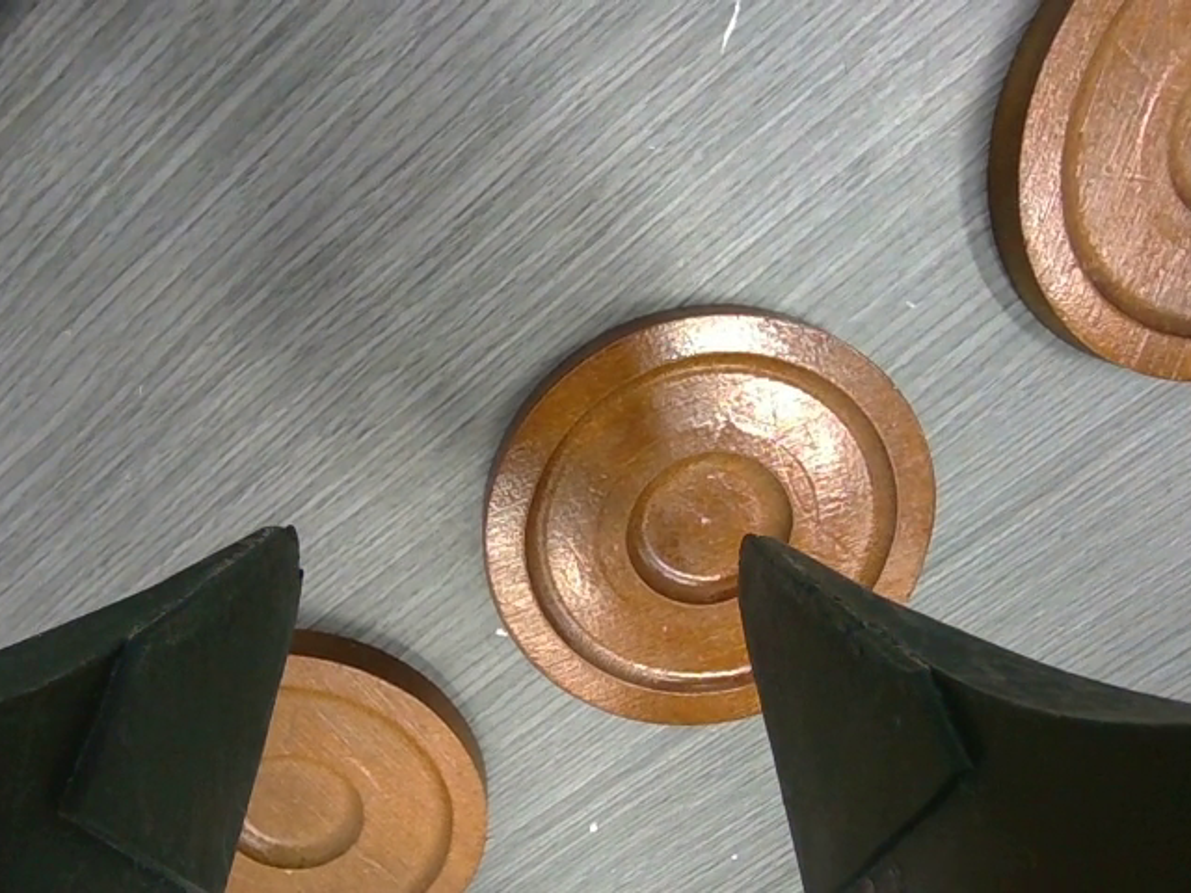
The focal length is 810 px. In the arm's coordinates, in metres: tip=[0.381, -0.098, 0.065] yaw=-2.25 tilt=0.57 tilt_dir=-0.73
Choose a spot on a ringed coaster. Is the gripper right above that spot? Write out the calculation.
Ringed coaster: pixel (369, 795)
Going straight down, the gripper lands at: (513, 478)
Error right in the picture ≈ -0.041 m
Error up in the picture ≈ -0.095 m
Picture right, in the arm's axes = (cos(yaw), sin(yaw)) = (cos(-2.25), sin(-2.25)) = (-0.628, -0.778)
Picture up, in the arm's axes = (-sin(yaw), cos(yaw)) = (0.778, -0.628)
Move = error right × picture right + error up × picture up = -0.041 × (-0.628, -0.778) + (-0.095) × (0.778, -0.628) = (-0.048, 0.092) m
Goal = tip + move = (0.381, -0.098) + (-0.048, 0.092) = (0.333, -0.006) m
Distance to move = √((-0.048)² + 0.092²) = 0.104 m
Lined up (within 0.02 m)? 0.104 ≥ 0.02, so no
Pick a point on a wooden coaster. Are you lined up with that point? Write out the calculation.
Wooden coaster: pixel (719, 428)
Going straight down, the gripper lands at: (513, 478)
Error right in the picture ≈ 0.048 m
Error up in the picture ≈ 0.011 m
Picture right, in the arm's axes = (cos(yaw), sin(yaw)) = (cos(-2.25), sin(-2.25)) = (-0.628, -0.778)
Picture up, in the arm's axes = (-sin(yaw), cos(yaw)) = (0.778, -0.628)
Move = error right × picture right + error up × picture up = 0.048 × (-0.628, -0.778) + 0.011 × (0.778, -0.628) = (-0.022, -0.044) m
Goal = tip + move = (0.381, -0.098) + (-0.022, -0.044) = (0.359, -0.142) m
Distance to move = √((-0.022)² + (-0.044)²) = 0.049 m
Lined up (within 0.02 m)? 0.049 ≥ 0.02, so no
